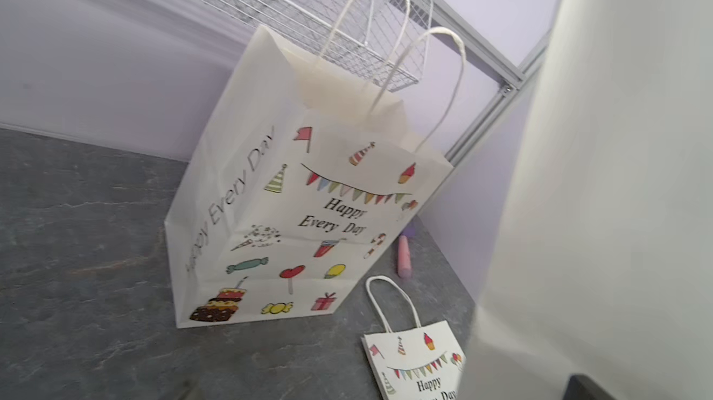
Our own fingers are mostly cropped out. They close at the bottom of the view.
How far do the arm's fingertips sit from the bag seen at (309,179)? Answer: 9.7 inches
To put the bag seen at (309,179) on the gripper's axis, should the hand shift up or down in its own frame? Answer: down
